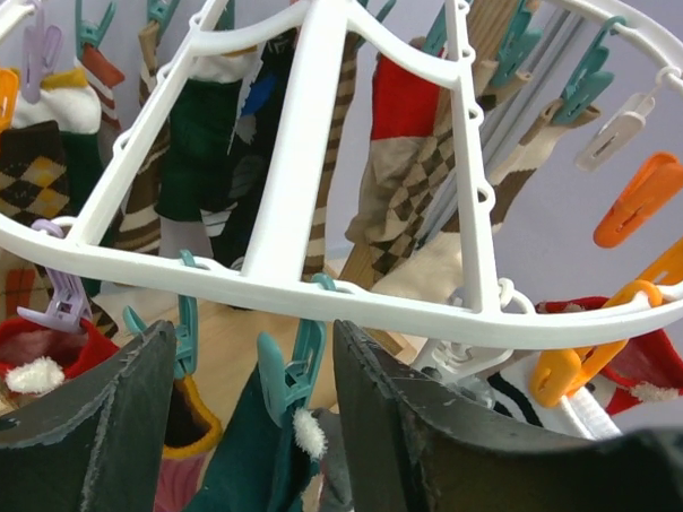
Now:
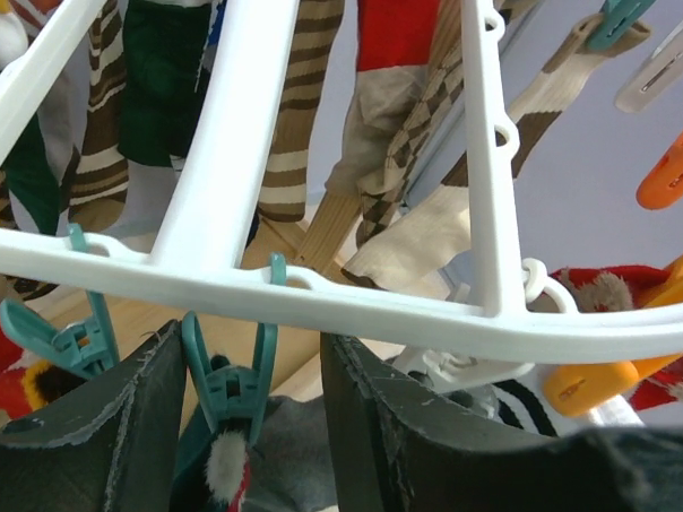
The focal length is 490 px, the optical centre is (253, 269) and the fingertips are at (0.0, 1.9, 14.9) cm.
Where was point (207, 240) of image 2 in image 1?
[279, 260]
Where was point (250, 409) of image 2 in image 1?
[307, 391]
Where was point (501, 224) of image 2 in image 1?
[478, 250]
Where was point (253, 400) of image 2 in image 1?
[306, 384]
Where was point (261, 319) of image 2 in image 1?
[317, 316]
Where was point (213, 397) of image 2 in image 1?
[283, 386]
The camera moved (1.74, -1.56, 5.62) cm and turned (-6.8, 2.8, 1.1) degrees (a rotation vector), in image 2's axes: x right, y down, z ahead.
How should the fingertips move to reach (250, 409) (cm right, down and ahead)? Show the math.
Same point in image 1: (307, 391)
Lens distortion: small
Without the rotation = (307, 391) rotated by (6.8, -2.8, -1.1) degrees = (284, 330)
Parallax in y = 330 - 409 = -79 px
Pixels from centre = 330 - 269 = 61 px
Depth = (focal length * move down - pixels from centre * move ahead) / parallax = (490 * (-1.56) - 61 * 5.62) / (-79) = (-764.4 - 342.82) / (-79) = -1107.22 / (-79) = 14.0 cm
Right of the camera = (x - centre x) * depth / focal length = (250 - 253) * 14.0 / 490 = -0.1 cm
Down from the camera = (y - centre y) * depth / focal length = (409 - 269) * 14.0 / 490 = 4.0 cm
From the fingertips = (right, down, depth) - fingertips = (-0.1, 4.0, 14.0) - (0.0, 1.9, 14.9) = (-0.1, 2.1, -0.9) cm
Between the fingers? yes
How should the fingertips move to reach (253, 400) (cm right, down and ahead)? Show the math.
Same point in image 1: (306, 384)
Lens distortion: small
Without the rotation = (306, 384) rotated by (6.8, -2.8, -1.1) degrees = (283, 323)
Parallax in y = 323 - 400 = -77 px
Pixels from centre = 323 - 269 = 54 px
Depth = (focal length * move down - pixels from centre * move ahead) / parallax = (490 * (-1.56) - 54 * 5.62) / (-77) = (-764.4 - 303.48) / (-77) = -1067.88 / (-77) = 13.9 cm
Right of the camera = (x - centre x) * depth / focal length = (253 - 253) * 13.9 / 490 = 0.0 cm
Down from the camera = (y - centre y) * depth / focal length = (400 - 269) * 13.9 / 490 = 3.7 cm
From the fingertips = (right, down, depth) - fingertips = (0.0, 3.7, 13.9) - (0.0, 1.9, 14.9) = (0.0, 1.8, -1.0) cm
Between the fingers? yes
